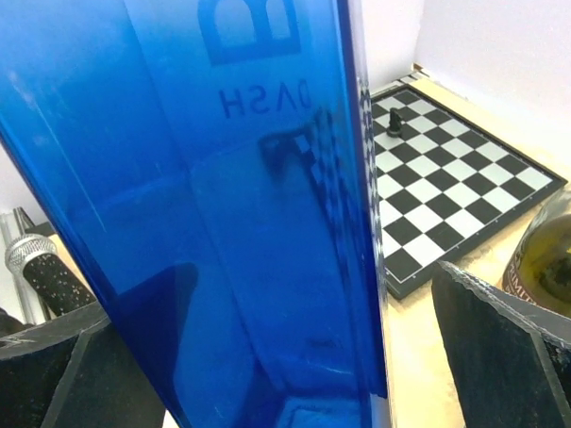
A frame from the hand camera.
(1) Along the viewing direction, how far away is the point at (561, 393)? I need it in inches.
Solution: 2.7
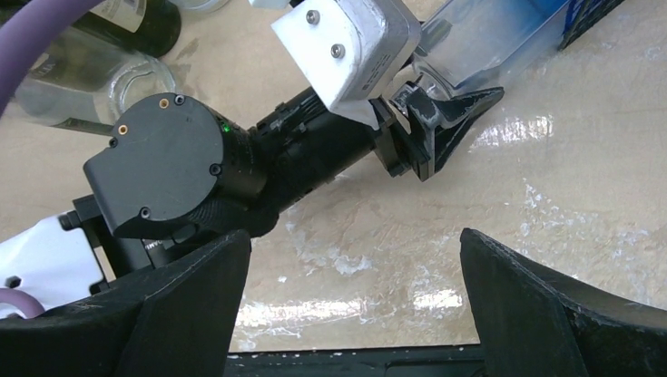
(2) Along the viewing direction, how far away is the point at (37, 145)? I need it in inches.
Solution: 20.0
